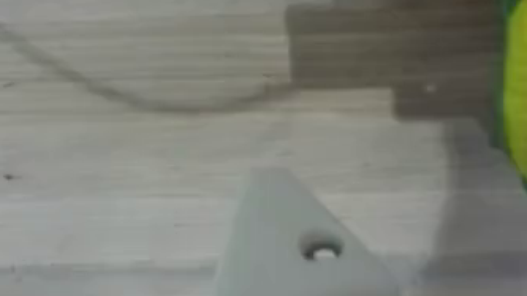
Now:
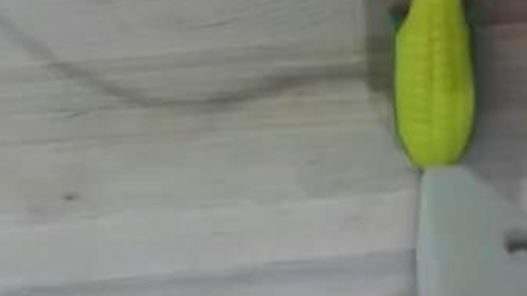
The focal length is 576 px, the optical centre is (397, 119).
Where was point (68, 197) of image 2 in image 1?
[7, 176]
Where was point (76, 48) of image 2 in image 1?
[3, 7]
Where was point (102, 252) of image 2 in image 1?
[50, 237]
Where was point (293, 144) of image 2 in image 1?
[263, 132]
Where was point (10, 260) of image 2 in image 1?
out of view
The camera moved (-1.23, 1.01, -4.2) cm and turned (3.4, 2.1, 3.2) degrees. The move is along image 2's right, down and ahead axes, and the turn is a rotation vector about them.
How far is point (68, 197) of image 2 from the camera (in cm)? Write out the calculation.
In image 1: (7, 176)
Lens distortion: small
With the camera's turn undone = (7, 176) rotated by (-3.4, -2.1, -3.2) degrees = (-23, 236)
Disparity in x = -23 - 68 = -91 px
Pixels from centre = -23 - 397 = -420 px
Depth = (focal length · move right - pixels from centre · move ahead) / disparity = (576 · (-1.23) - (-420) · (-4.2)) / (-91) = (-708.48 - 1764) / (-91) = -2472.48 / (-91) = 27.2 cm
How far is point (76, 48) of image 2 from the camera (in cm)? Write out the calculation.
In image 1: (3, 7)
Lens distortion: small
With the camera's turn undone = (3, 7) rotated by (-3.4, -2.1, -3.2) degrees = (-30, 63)
Disparity in x = -30 - 76 = -106 px
Pixels from centre = -30 - 397 = -427 px
Depth = (focal length · move right - pixels from centre · move ahead) / disparity = (576 · (-1.23) - (-427) · (-4.2)) / (-106) = (-708.48 - 1793.4) / (-106) = -2501.88 / (-106) = 23.6 cm
